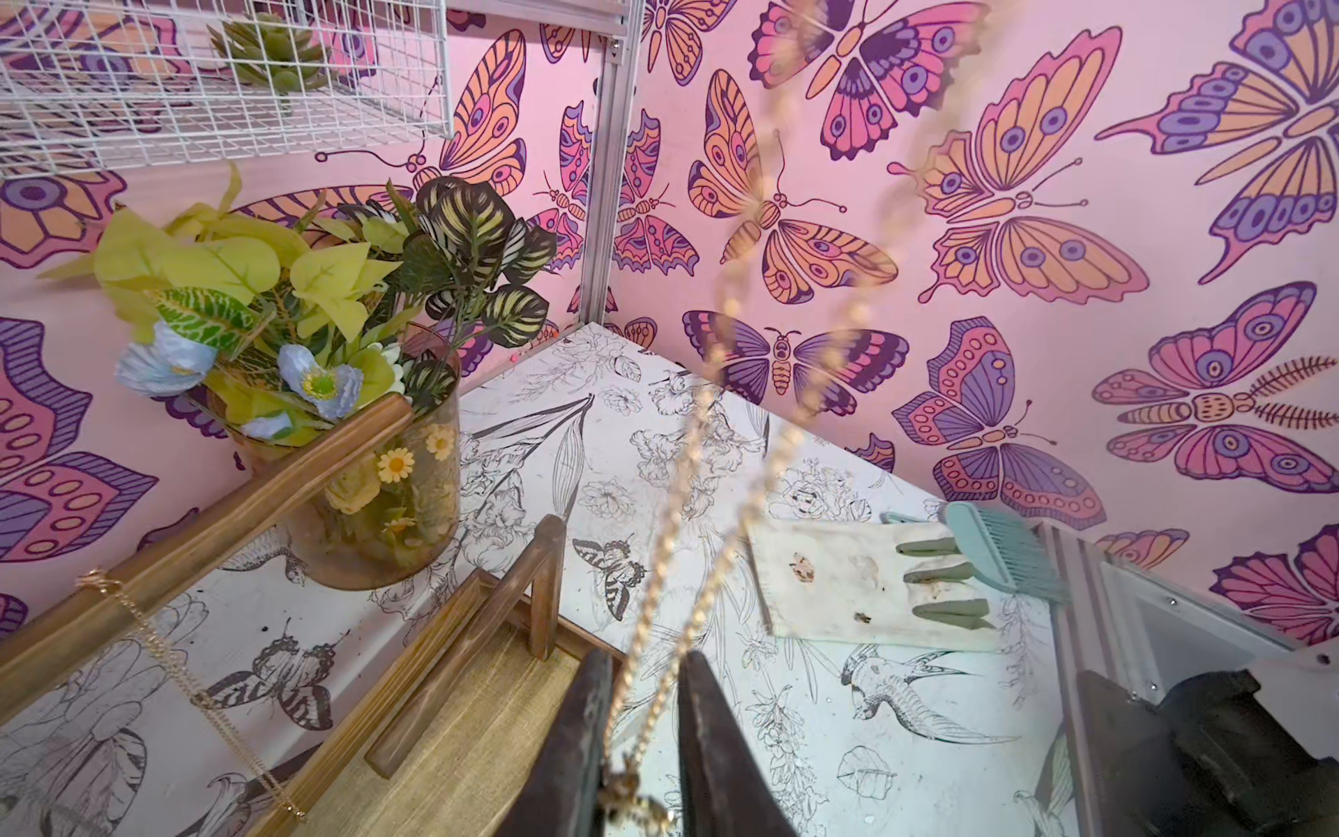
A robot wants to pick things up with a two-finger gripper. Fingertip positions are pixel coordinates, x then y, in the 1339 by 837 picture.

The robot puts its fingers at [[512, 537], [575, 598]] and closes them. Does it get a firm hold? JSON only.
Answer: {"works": true}

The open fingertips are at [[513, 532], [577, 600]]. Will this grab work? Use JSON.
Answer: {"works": true}

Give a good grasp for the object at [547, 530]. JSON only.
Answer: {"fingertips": [[459, 607], [533, 669]]}

